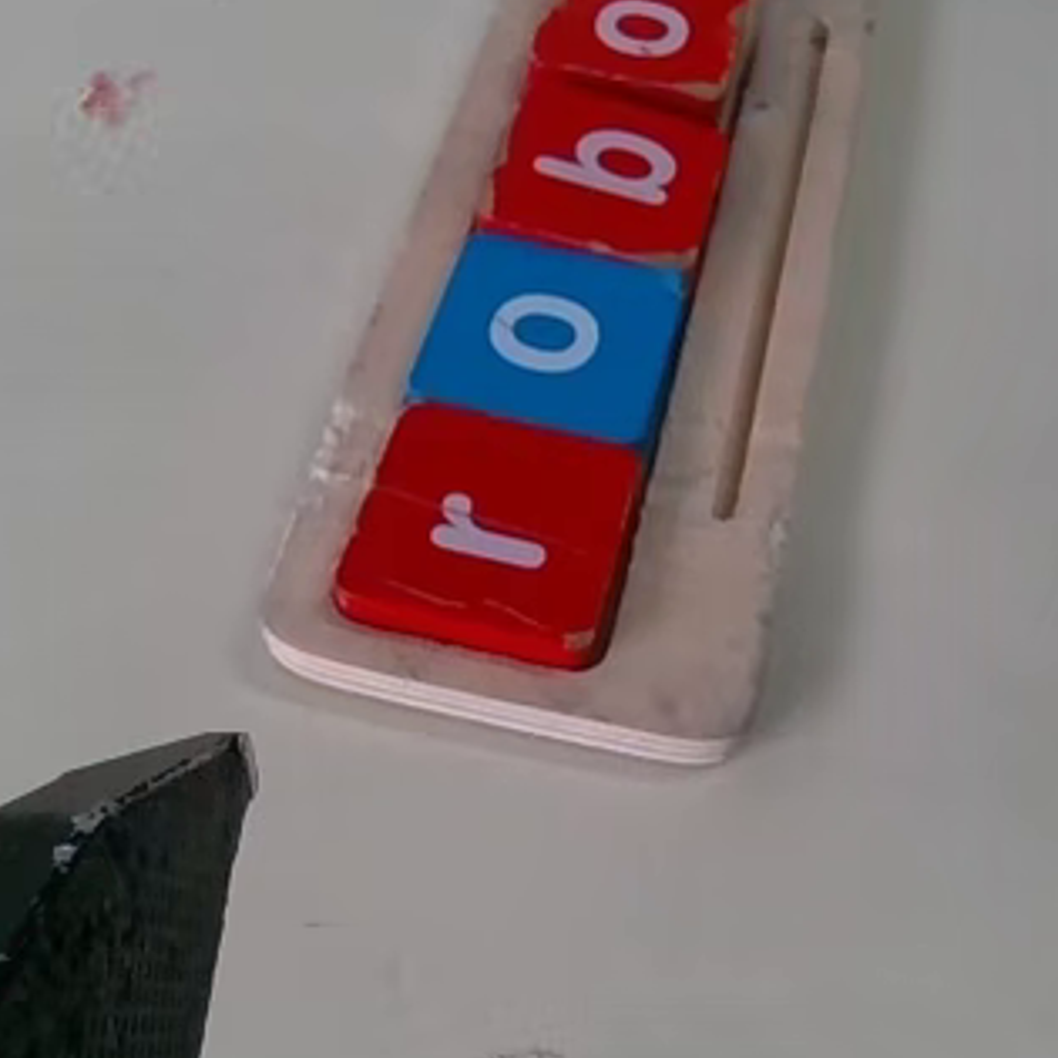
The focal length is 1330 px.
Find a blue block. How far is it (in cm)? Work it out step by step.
Location: (555, 340)
Edge pixels: (438, 312), (671, 364)
Span in pixels = sqrt((671 - 438)**2 + (364 - 312)**2) = 239 px
True span ~ 3.0 cm
Depth = focal length * true span / span in pixels = 1330 * 3.0 / 239 = 16.7 cm
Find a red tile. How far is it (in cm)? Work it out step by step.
Location: (606, 172)
Edge pixels: (506, 149), (714, 204)
Span in pixels = sqrt((714 - 506)**2 + (204 - 149)**2) = 215 px
True span ~ 3.0 cm
Depth = focal length * true span / span in pixels = 1330 * 3.0 / 215 = 18.6 cm
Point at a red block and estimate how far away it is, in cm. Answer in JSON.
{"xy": [649, 31], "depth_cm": 19.9}
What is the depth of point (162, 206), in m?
0.180
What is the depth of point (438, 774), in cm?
14.8
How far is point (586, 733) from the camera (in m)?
0.150
